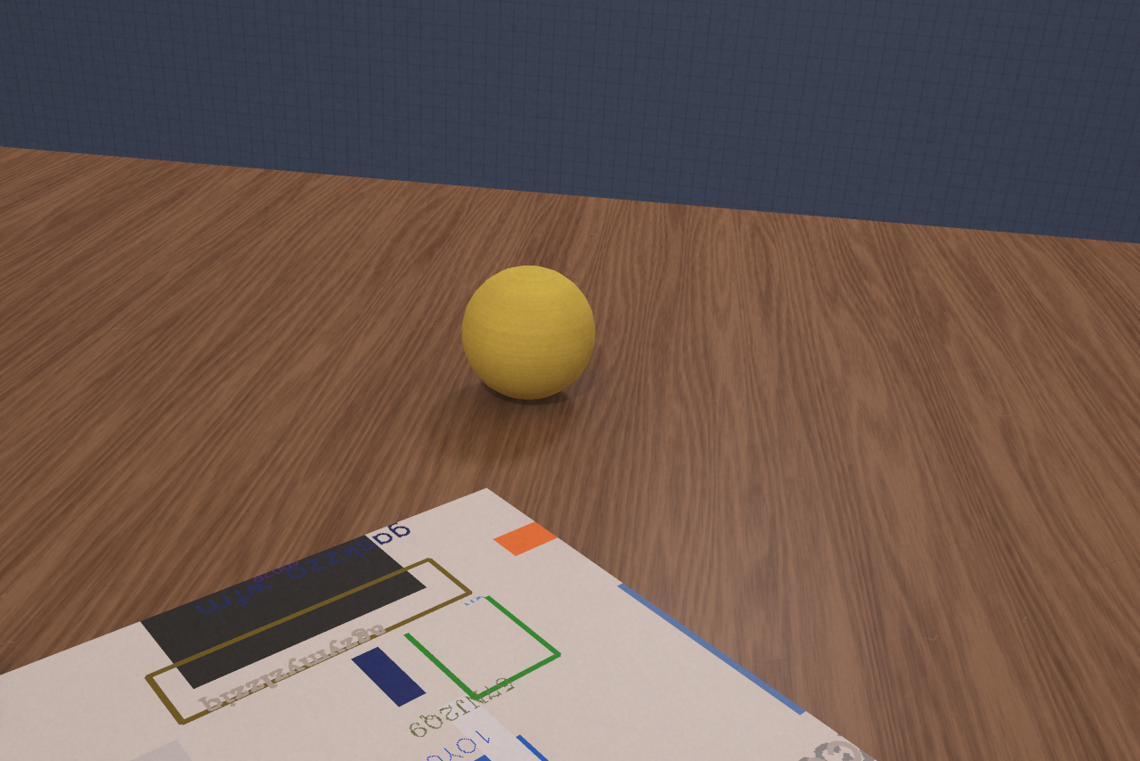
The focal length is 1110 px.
How wide should I open the fingers to get around the ball? Give it in inches.
1.6 inches
